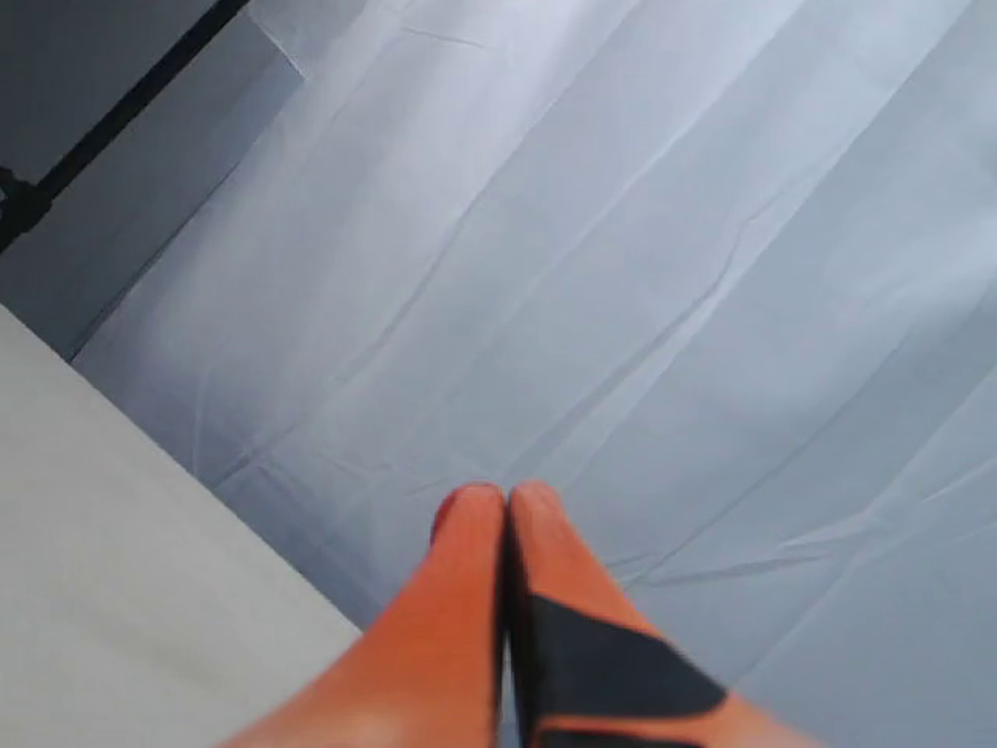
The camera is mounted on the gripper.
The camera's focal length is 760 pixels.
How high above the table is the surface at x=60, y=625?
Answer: Its height is 0.0 cm.
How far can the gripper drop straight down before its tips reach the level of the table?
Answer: I'd estimate 27.6 cm.
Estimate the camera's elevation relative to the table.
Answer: It's 30.3 cm up.
